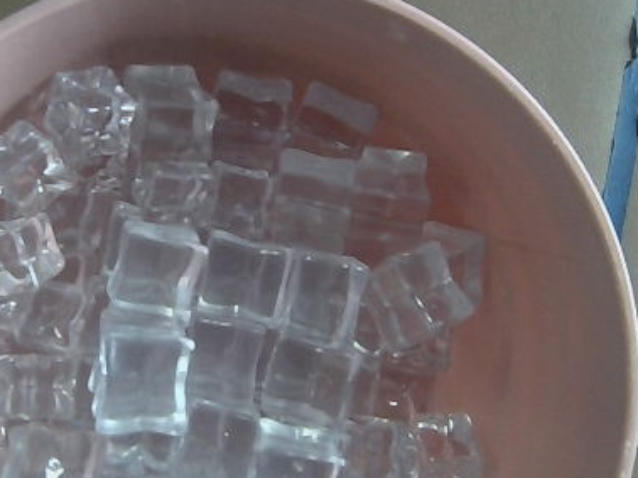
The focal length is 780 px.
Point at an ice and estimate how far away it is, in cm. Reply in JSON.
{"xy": [14, 255], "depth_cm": 22.1}
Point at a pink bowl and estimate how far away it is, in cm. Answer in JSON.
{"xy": [544, 374], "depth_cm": 22.1}
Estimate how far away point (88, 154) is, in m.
0.222
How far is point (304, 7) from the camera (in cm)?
19.2
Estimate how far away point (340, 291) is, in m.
0.226
